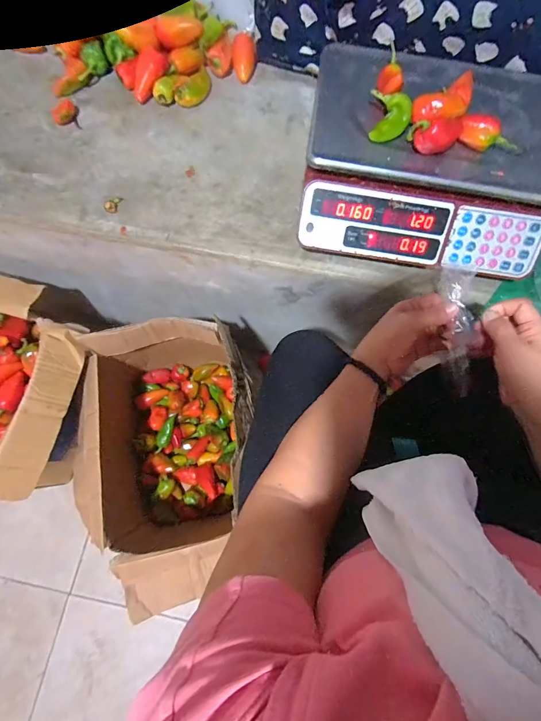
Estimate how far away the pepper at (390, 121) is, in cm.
45.5
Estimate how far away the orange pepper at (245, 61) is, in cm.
62.5
